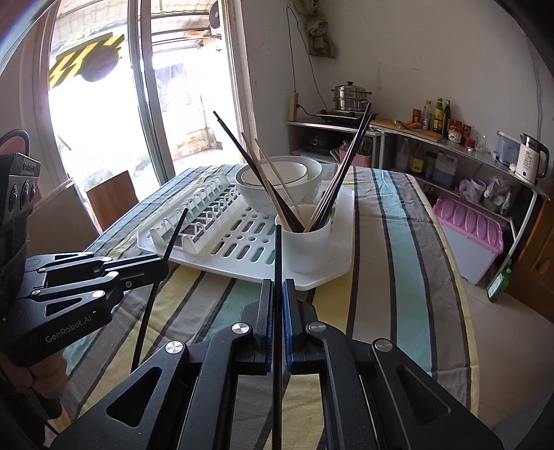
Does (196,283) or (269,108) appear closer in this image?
(196,283)

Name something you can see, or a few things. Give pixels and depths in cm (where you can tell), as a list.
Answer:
- cup (306, 242): 23.5 cm
- pink bin (467, 224)

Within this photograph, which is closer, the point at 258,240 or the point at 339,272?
the point at 339,272

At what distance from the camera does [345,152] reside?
4.141 feet

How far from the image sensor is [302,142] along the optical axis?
63.48 inches

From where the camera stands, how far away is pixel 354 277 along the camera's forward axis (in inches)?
10.29

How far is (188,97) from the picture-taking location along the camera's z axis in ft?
6.07

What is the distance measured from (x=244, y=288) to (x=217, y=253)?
0.08 meters

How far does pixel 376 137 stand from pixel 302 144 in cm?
69.8

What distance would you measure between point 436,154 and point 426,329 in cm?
142.1

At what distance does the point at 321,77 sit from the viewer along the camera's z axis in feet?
4.71

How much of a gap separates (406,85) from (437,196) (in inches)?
32.71

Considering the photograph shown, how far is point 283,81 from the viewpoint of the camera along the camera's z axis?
4.150 ft

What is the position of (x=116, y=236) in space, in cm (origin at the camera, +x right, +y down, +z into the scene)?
(-37.4, 1.0, 40.2)

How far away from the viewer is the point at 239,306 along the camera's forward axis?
0.798ft

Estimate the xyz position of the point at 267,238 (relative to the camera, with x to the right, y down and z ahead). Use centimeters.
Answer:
(-1.2, 1.0, 33.4)

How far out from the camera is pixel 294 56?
47.22 inches

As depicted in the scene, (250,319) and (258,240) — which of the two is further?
(258,240)
